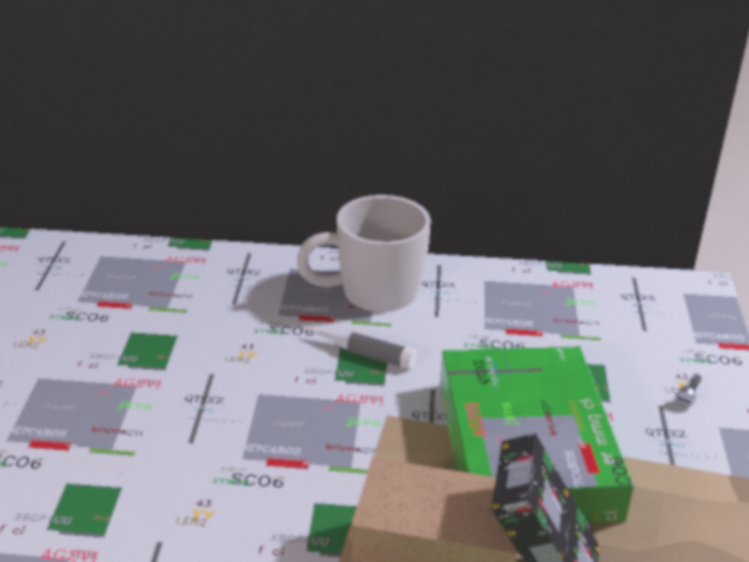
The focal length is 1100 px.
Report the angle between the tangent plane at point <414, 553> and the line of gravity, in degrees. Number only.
0

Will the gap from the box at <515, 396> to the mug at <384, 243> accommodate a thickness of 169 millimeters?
Nope.

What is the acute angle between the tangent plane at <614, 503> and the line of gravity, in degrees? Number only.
0

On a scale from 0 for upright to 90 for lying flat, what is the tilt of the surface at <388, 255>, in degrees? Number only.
1

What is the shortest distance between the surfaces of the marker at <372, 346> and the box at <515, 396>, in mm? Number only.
26

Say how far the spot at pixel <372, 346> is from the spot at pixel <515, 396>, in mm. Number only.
132

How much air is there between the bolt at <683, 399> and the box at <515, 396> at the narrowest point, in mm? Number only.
69

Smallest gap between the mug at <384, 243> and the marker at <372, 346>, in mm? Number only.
45

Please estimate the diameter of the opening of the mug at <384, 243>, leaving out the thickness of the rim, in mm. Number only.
70

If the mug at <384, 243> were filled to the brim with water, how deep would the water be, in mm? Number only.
70

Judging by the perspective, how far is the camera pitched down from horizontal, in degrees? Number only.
35

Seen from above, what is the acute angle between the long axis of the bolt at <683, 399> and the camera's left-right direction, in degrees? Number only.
59

